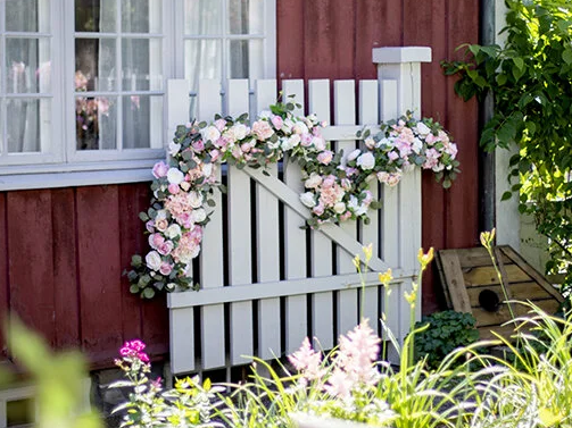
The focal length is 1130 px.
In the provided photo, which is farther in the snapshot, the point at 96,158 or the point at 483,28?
the point at 483,28

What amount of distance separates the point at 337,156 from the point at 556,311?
1885 mm

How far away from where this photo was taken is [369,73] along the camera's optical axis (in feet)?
22.3

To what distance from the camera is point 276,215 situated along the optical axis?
631 cm

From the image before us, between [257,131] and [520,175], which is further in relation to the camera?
[520,175]

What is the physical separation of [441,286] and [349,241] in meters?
0.89

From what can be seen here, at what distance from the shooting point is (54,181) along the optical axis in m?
5.76

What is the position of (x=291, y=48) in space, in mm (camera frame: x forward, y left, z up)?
(6553, -33, 963)

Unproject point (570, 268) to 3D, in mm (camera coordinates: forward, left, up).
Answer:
(7464, -1889, -363)

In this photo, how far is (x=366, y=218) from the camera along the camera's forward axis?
258 inches

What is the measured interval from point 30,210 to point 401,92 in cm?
228

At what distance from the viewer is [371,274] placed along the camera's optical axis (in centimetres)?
663

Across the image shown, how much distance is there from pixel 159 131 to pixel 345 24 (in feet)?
4.41

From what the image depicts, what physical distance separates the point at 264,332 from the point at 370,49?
183 cm

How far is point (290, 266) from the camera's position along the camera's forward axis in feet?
21.1

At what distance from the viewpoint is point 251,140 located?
19.6 feet

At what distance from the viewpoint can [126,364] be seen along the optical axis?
612 centimetres

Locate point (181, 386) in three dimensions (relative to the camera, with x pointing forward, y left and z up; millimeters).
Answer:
(3936, 361, -597)

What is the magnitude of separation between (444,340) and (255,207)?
134cm

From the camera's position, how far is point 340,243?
6.53 meters
